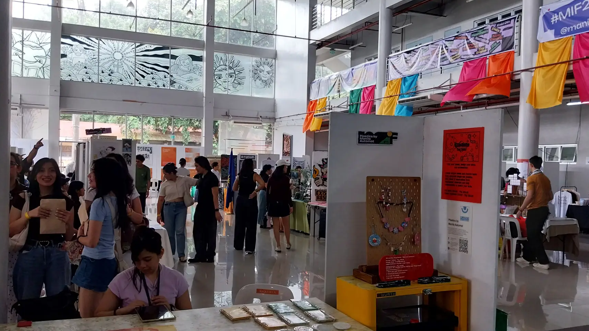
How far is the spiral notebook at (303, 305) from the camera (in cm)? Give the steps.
Edges: (291, 300), (318, 309)
Actual size ≈ 16.8 cm
Size in the image = √((318 − 291)² + (309 − 300)²) = 28 px
Focal length ≈ 520 px
Depth = focal length × actual size / size in the image = 520 × 16.8 / 28 = 312.0 cm
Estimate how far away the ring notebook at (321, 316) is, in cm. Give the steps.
Edges: (304, 311), (335, 320)
Actual size ≈ 17.2 cm
Size in the image = √((335 − 304)² + (320 − 311)²) = 32 px
Depth = focal length × actual size / size in the image = 520 × 17.2 / 32 = 279.5 cm
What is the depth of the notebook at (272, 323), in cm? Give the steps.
Edges: (254, 318), (286, 326)
Actual size ≈ 17.1 cm
Size in the image = √((286 − 254)² + (326 − 318)²) = 33 px
Depth = focal length × actual size / size in the image = 520 × 17.1 / 33 = 269.5 cm
